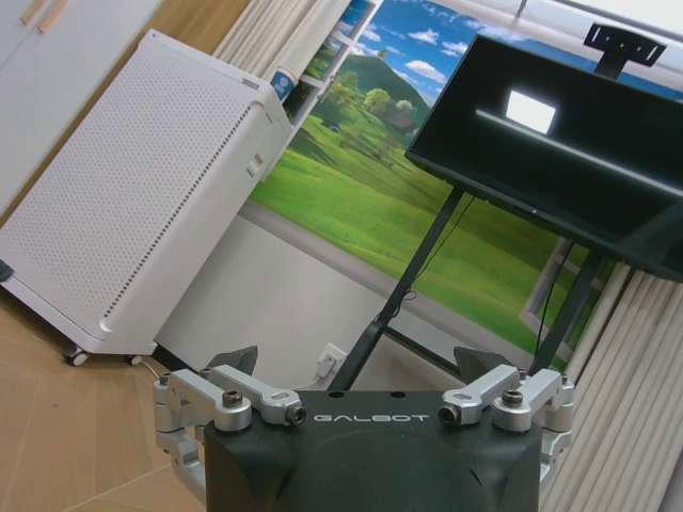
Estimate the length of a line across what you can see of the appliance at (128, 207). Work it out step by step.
Physical size ≈ 99.0 cm
Endpoints: (53, 325), (223, 62)
Size in pixels = √((223 − 53)² + (325 − 62)²) = 313 px
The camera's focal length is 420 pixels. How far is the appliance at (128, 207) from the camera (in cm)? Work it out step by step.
Depth = focal length × physical size / size in pixels = 420 × 99.0 / 313 = 132.8 cm
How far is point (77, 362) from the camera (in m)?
1.22
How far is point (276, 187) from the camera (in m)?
1.80
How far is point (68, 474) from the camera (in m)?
0.80
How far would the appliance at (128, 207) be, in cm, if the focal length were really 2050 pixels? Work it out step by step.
Depth = focal length × physical size / size in pixels = 2050 × 99.0 / 313 = 648.4 cm
